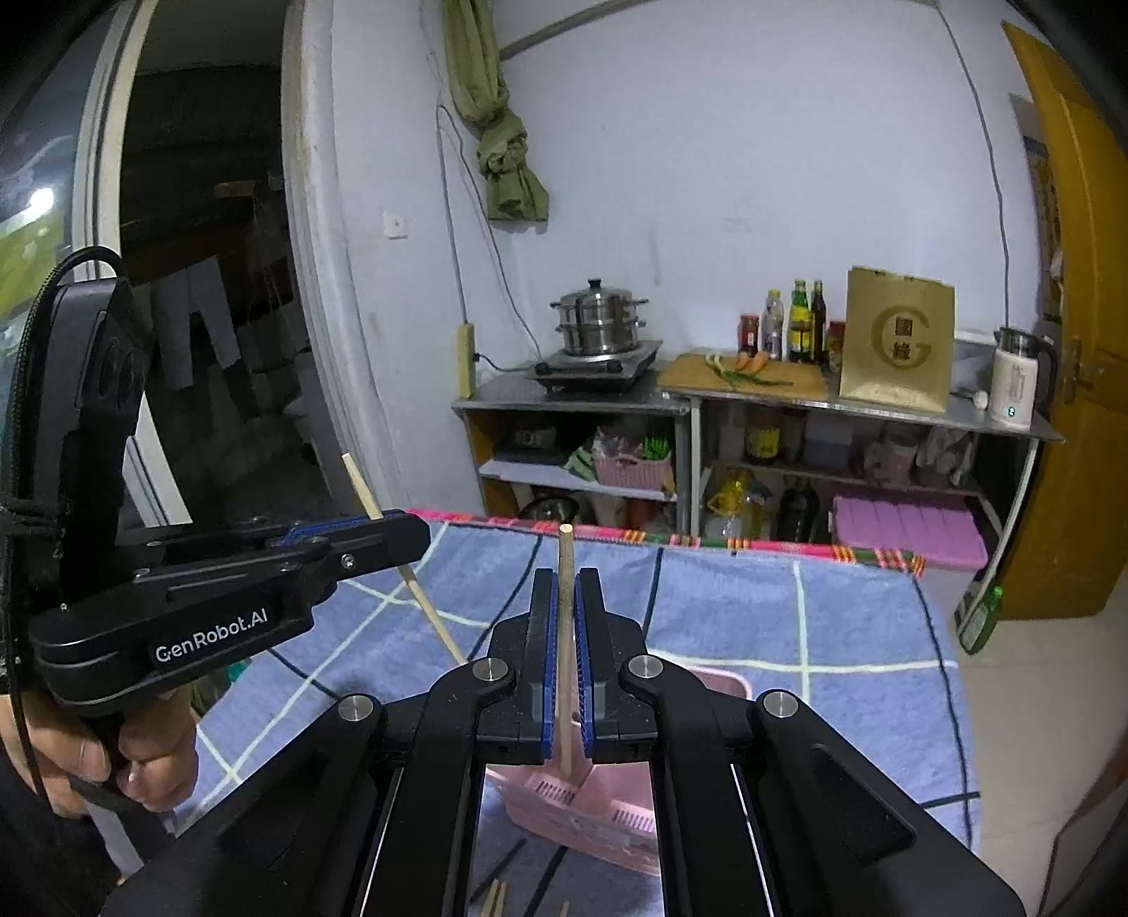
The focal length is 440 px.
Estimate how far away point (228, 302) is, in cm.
204.2
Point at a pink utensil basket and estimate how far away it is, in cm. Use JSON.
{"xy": [624, 469], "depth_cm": 122.9}
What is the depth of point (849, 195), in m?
0.92
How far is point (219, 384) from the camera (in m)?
2.54
